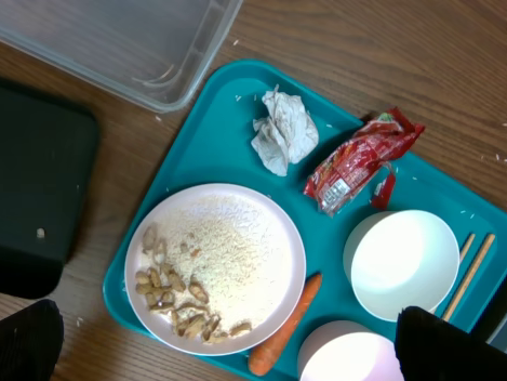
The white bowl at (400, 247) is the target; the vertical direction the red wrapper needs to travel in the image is down.
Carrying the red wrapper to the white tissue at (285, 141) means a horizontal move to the left in the frame.
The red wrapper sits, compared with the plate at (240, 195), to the right in the photo.
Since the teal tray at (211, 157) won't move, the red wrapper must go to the left in the image to meet it.
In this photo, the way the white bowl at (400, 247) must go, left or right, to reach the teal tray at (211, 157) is left.
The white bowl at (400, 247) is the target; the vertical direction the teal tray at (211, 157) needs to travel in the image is down.
